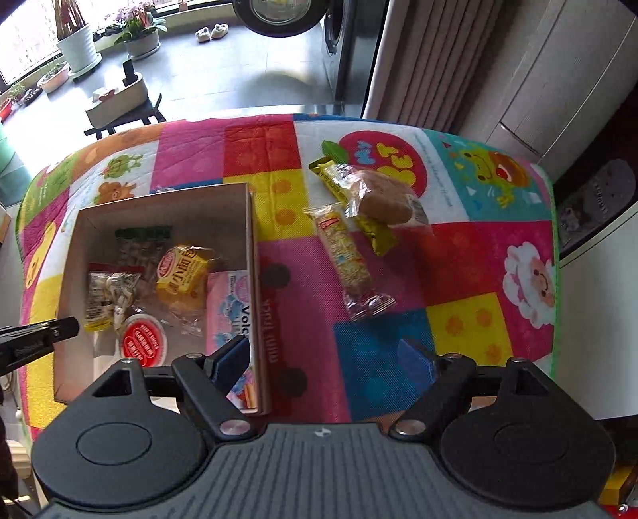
Euclidean the point at column 534, row 280–the cereal bar at column 347, row 255 (cm): 26
nearer to lens (the open cardboard box at column 167, row 199 / the mat at column 478, row 255): open cardboard box
depth reading for the point at column 319, row 198 (cm): 33
the yellow bread pack at column 182, row 272 / the red-lidded cup at column 144, row 343 distance (cm): 8
est. distance the yellow bar at column 377, row 235 to the mat at column 478, row 255 (cm): 14
deeper of the cereal bar at column 347, row 255 and the yellow bread pack at column 182, row 272: cereal bar
